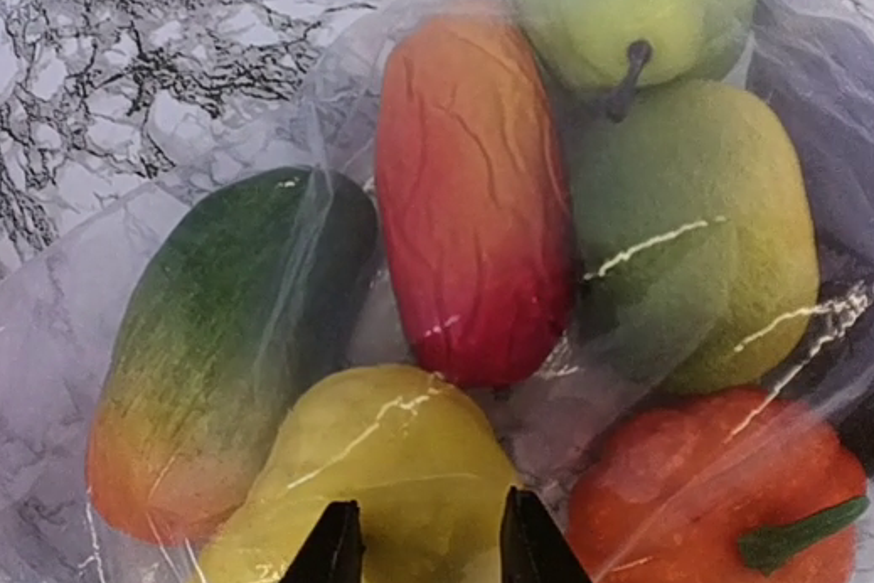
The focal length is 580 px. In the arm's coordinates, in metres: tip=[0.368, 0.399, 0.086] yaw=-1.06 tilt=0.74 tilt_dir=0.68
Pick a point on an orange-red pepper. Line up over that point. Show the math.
Orange-red pepper: at (718, 504)
Spot straight below the gripper: (443, 500)
Gap right in the image ≈ 0.061 m
Gap up in the image ≈ -0.006 m
Image right, in the arm's axes = (cos(yaw), sin(yaw)) = (cos(-1.06), sin(-1.06)) = (0.489, -0.872)
Image up, in the arm's axes = (-sin(yaw), cos(yaw)) = (0.872, 0.489)
Move = gap right × image right + gap up × image up = 0.061 × (0.489, -0.872) + (-0.006) × (0.872, 0.489) = (0.025, -0.056) m
Goal = tip + move = (0.368, 0.399) + (0.025, -0.056) = (0.393, 0.343) m
Distance to move = √(0.025² + (-0.056)²) = 0.061 m
Already lined up (within 0.02 m)? 0.061 ≥ 0.02, so no
